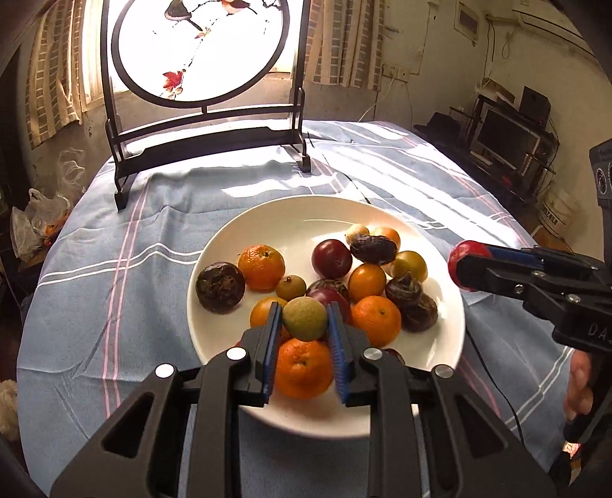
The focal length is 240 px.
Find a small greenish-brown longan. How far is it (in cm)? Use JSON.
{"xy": [305, 319], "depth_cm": 11.0}
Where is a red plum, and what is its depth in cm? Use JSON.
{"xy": [461, 253], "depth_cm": 11.3}
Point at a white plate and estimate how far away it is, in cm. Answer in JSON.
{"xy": [291, 215], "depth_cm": 27.5}
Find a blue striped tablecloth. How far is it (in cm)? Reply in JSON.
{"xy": [115, 276], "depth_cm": 21.1}
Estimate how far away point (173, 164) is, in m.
0.39
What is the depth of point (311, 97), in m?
0.96
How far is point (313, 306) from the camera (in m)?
0.11
